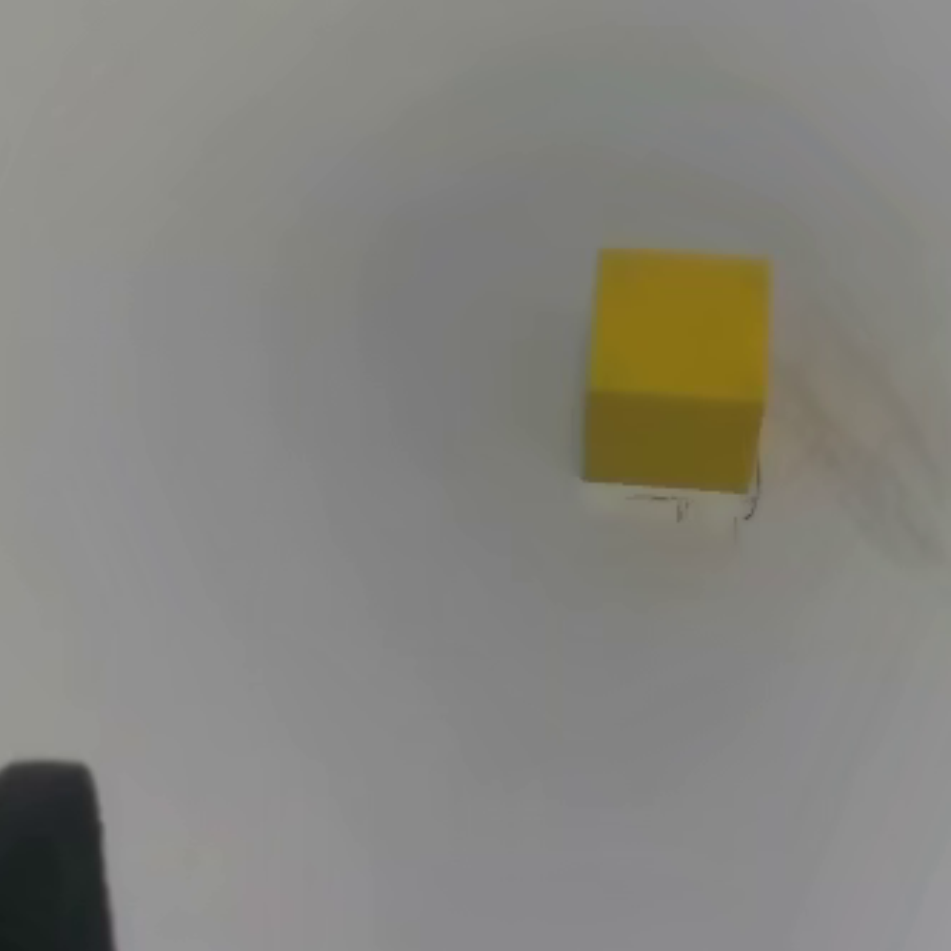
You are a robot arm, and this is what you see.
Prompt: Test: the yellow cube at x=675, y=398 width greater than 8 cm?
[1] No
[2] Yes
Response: [1] No

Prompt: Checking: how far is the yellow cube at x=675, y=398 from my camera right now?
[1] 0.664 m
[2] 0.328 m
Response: [2] 0.328 m

